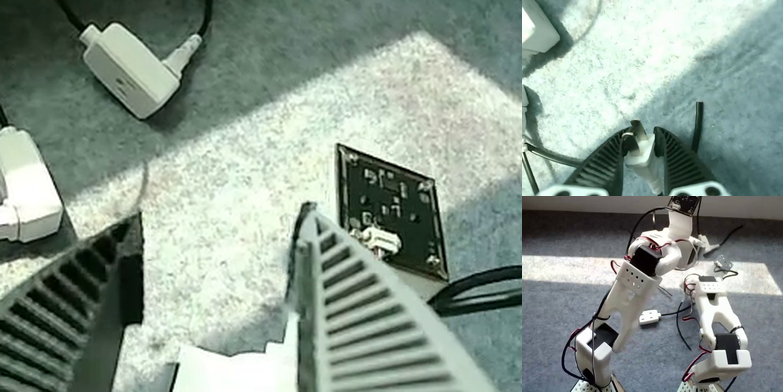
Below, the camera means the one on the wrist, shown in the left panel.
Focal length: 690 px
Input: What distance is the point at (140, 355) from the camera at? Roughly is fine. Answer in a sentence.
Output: The depth is 13 inches.
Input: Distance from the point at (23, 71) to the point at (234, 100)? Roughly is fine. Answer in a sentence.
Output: It comes to 5 inches.
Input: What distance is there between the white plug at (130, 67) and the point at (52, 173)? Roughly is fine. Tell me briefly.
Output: Approximately 3 inches.
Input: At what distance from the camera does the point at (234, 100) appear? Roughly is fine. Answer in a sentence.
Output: It's about 16 inches away.
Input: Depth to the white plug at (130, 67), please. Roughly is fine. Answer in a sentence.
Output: It's roughly 14 inches from the lens.
